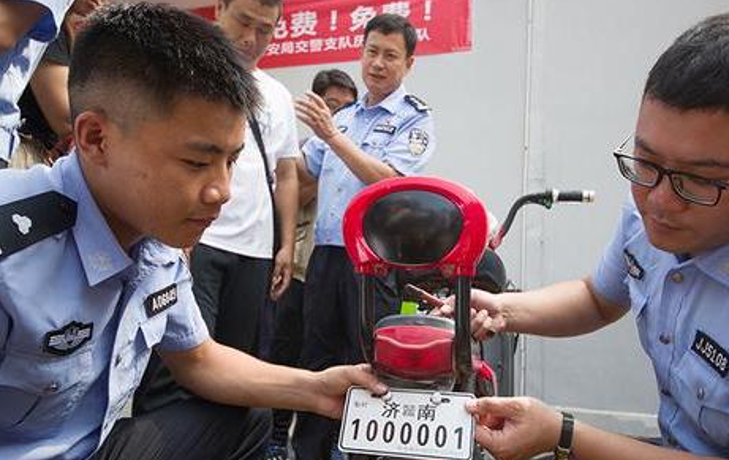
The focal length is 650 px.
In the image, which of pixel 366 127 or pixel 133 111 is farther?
pixel 366 127

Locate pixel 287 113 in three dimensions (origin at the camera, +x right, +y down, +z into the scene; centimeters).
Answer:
(-31, -47, 263)

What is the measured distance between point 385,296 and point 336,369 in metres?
1.03

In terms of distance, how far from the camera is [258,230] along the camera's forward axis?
2.31m

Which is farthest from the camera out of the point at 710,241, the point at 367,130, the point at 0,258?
the point at 367,130

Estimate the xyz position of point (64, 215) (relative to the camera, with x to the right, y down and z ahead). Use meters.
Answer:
(-0.49, -0.02, 1.06)

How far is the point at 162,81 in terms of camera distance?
106cm

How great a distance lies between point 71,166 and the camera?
113cm

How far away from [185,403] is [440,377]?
64cm

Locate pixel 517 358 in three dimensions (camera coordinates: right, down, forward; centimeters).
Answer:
(87, 73, 365)

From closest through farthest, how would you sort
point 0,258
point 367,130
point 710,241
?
point 0,258 → point 710,241 → point 367,130

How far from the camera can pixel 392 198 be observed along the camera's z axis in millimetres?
1163

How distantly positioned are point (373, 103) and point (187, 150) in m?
1.85

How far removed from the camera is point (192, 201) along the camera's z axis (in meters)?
1.08

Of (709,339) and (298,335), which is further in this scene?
(298,335)

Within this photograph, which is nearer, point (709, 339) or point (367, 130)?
point (709, 339)

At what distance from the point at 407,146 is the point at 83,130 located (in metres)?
1.76

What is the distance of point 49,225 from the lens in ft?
3.38

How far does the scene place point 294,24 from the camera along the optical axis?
456 centimetres

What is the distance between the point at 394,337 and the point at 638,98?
295 cm

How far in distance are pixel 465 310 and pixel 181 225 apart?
1.67 feet

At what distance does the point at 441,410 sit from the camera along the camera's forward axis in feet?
3.41

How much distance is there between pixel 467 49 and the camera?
4.00 meters
